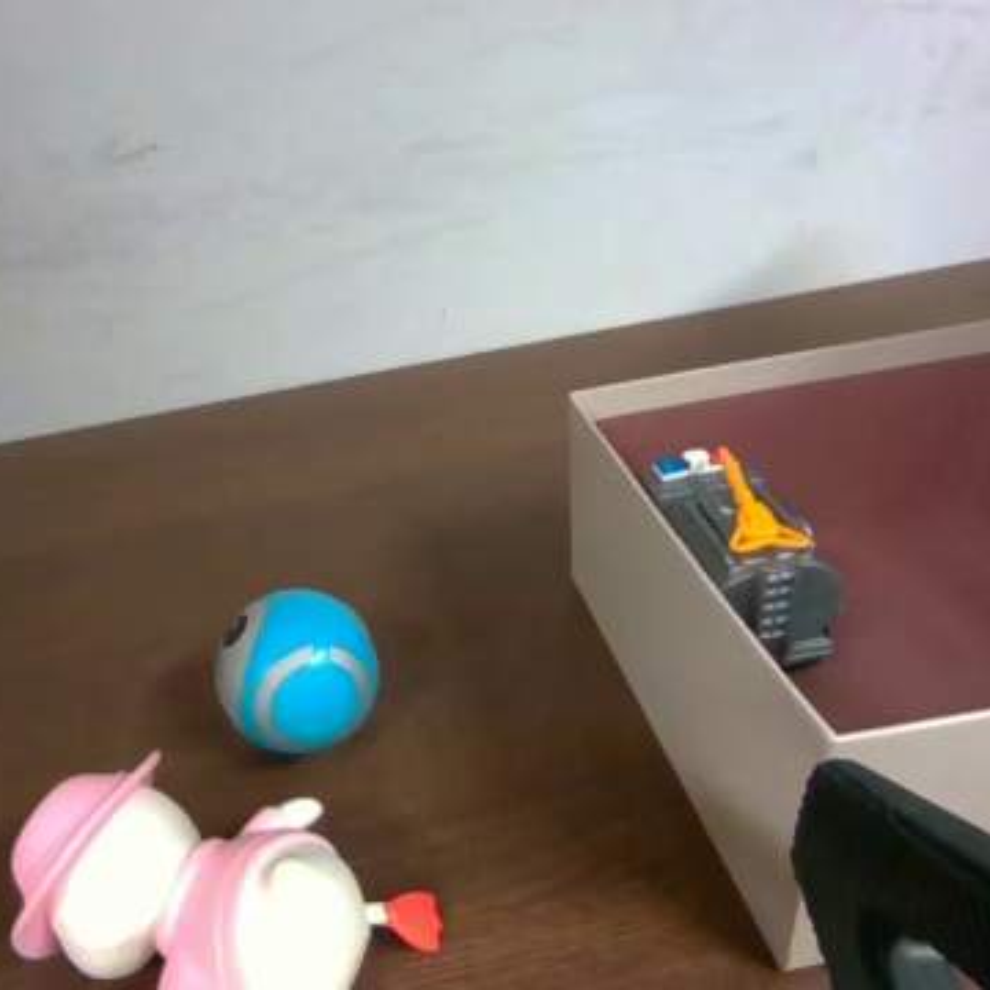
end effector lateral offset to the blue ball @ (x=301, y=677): left: 0.03 m
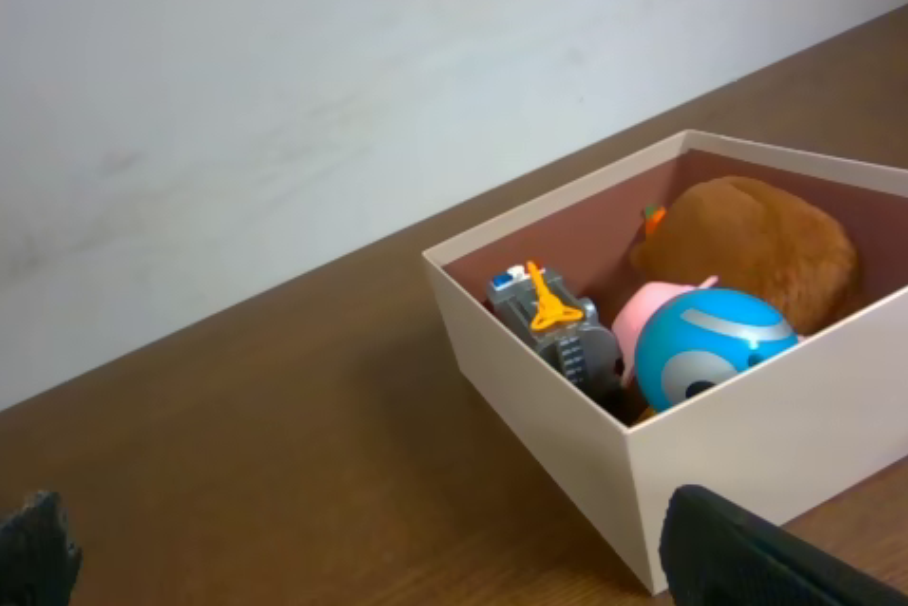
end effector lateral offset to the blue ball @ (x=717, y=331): right: 0.14 m
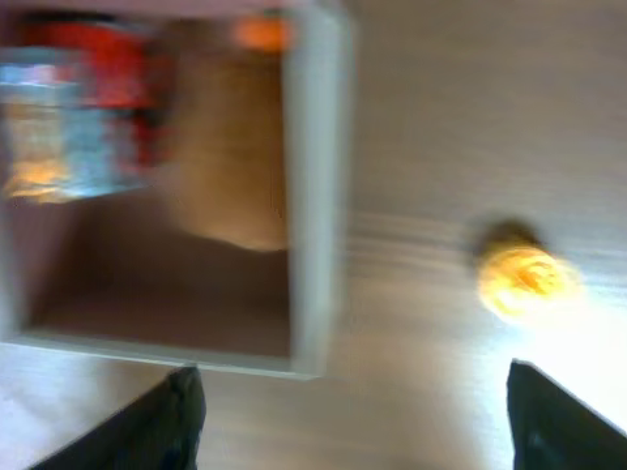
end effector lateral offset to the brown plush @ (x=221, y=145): left: 0.06 m
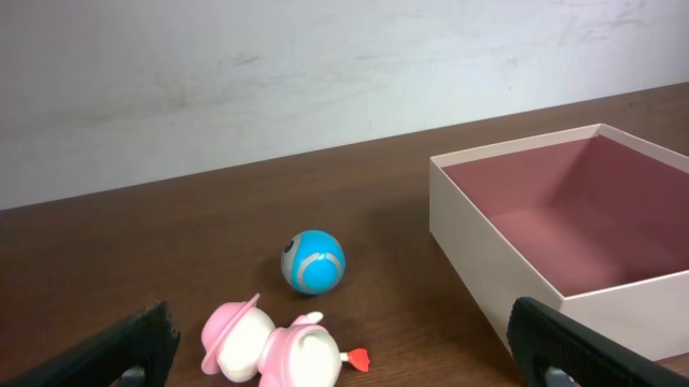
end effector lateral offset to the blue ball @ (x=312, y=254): left: 0.03 m
